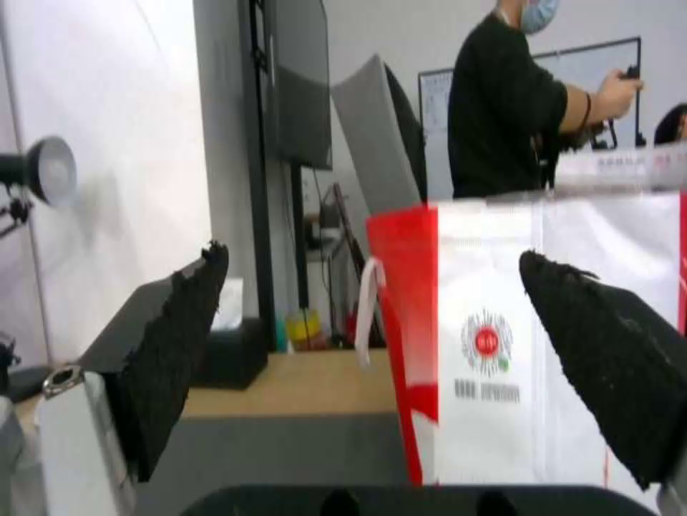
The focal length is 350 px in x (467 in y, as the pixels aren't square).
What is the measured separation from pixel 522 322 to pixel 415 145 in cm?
171.9

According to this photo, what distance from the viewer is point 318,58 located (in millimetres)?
1410

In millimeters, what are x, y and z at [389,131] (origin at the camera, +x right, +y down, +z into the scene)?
(239, -484, 1783)

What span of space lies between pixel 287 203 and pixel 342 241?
134.4cm

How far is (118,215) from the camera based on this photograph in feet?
3.131

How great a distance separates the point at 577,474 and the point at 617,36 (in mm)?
3402

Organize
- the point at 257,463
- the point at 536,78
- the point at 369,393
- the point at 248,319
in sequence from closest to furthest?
the point at 257,463
the point at 369,393
the point at 248,319
the point at 536,78

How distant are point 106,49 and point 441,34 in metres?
2.577

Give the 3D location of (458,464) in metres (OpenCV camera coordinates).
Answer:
(0.113, 0.151, 0.338)

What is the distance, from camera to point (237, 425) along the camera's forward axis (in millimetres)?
653

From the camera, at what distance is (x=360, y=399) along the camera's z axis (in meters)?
0.696

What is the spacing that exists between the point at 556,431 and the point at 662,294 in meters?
0.123

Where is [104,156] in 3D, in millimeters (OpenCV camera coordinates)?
(-644, -205, 940)

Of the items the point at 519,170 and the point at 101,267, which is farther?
the point at 519,170

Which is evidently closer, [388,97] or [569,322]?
[569,322]

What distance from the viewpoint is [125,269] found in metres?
0.968

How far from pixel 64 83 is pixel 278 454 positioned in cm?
93.9

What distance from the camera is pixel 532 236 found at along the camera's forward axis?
1.063ft

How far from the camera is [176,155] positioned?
0.920 metres

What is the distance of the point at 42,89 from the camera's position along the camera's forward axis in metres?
0.934

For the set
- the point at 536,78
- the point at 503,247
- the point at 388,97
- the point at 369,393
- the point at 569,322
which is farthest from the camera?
the point at 388,97

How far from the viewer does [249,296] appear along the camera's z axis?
114.3 centimetres

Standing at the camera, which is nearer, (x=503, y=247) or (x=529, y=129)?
(x=503, y=247)
